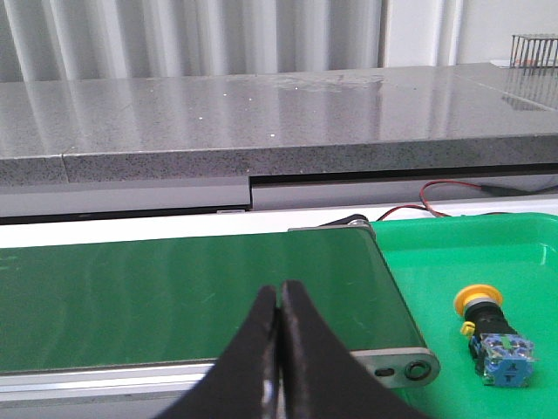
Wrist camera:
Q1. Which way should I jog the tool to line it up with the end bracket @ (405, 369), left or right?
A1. Right.

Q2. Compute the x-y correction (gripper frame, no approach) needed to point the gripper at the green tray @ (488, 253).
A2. Right 0.223 m; down 0.147 m.

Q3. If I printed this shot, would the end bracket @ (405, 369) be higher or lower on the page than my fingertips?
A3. Lower.

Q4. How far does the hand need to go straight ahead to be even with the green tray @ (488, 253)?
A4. ~0.319 m.

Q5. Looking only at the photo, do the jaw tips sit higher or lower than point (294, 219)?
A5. Lower.

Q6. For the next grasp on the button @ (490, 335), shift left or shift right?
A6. Right.

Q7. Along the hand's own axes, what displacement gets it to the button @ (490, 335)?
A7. Right 0.150 m; down 0.131 m; forward 0.162 m.

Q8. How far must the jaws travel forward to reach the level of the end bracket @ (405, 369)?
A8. ~0.107 m.

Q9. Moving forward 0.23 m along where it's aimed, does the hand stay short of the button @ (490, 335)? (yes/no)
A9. No.

